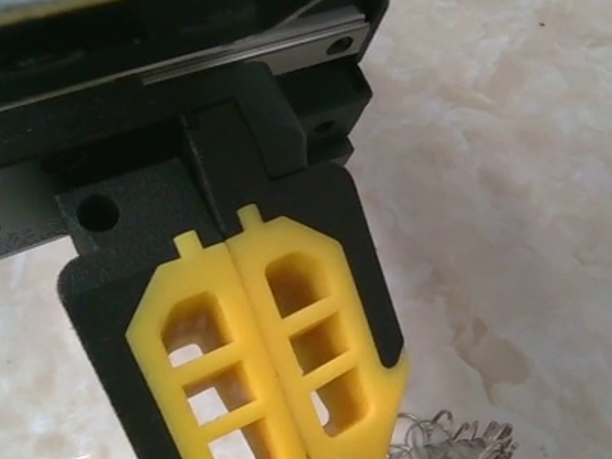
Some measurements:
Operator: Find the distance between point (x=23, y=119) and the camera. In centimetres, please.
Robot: Around 9.2 cm.
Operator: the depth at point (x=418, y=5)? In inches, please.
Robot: Around 18.9 in.
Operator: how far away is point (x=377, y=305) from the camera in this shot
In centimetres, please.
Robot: Around 11.0 cm.
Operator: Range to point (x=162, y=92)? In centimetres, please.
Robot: Around 10.0 cm.
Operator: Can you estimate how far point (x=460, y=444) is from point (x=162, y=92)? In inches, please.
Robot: Around 8.5 in.
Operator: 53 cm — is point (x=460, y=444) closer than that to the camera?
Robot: Yep.
